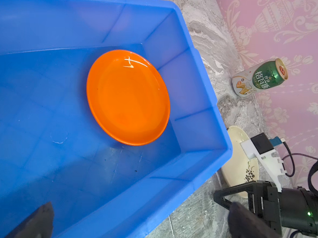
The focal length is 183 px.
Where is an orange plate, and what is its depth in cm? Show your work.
Position in the image: (127, 97)
Edge pixels: (102, 54), (154, 140)
Apparent size = √((154 − 102)² + (140 − 54)²) = 100 px
Actual size ≈ 14.8 cm
Depth = focal length × actual size / apparent size = 183 × 14.8 / 100 = 27.1 cm
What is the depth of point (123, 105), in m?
0.289
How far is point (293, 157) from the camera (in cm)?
60.7
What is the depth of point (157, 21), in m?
0.306
